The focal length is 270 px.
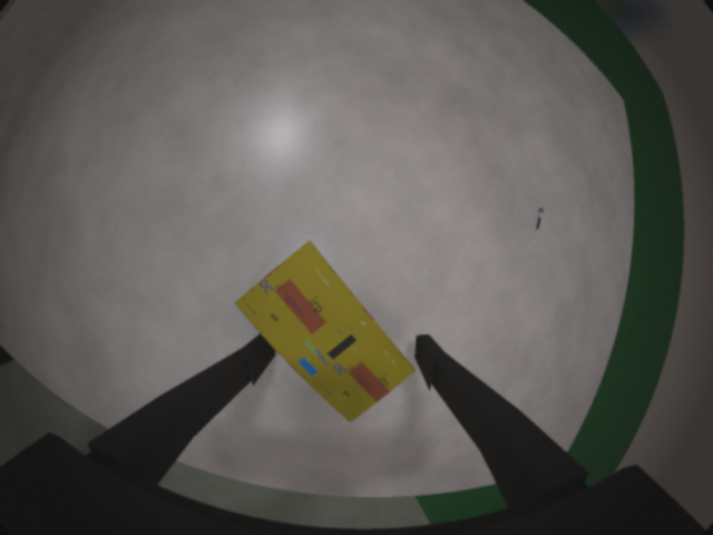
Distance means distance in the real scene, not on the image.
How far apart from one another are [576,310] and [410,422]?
0.212m

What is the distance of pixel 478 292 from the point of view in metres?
0.194

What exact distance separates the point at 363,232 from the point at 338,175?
0.040 metres

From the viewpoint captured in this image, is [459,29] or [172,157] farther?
[459,29]

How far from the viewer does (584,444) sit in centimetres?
128.8

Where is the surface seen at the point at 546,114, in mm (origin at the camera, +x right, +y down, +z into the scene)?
(199, -161, 205)

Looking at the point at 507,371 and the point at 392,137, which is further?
the point at 507,371

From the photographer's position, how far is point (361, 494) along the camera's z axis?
187 millimetres

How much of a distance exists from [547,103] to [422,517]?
84.6 cm

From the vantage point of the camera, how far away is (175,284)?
151mm

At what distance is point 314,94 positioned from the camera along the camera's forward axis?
0.161m

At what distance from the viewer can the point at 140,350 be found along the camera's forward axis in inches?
5.75

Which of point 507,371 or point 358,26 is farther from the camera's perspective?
point 507,371

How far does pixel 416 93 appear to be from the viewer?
0.175 m

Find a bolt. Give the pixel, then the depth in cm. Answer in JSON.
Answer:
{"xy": [539, 217], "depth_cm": 20.1}

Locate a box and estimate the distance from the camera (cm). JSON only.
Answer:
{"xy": [324, 333], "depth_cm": 13.9}

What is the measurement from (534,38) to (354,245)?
13.99 inches

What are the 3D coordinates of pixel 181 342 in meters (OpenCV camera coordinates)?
(-0.119, 0.051, 0.153)

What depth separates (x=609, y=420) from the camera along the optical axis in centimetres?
137.0
